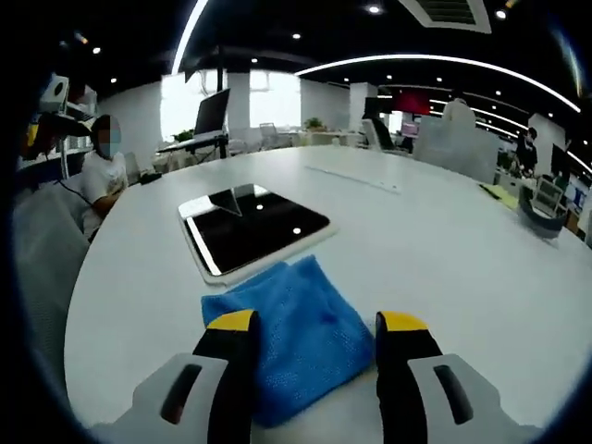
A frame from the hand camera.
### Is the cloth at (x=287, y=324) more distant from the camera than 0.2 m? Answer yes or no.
no

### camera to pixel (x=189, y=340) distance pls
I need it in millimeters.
101 mm

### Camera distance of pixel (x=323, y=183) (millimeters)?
403 mm

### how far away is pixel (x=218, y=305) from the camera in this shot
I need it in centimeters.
11.8 cm

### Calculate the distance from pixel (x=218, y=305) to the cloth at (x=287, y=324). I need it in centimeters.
5.2 cm

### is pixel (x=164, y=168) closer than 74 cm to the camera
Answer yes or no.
no

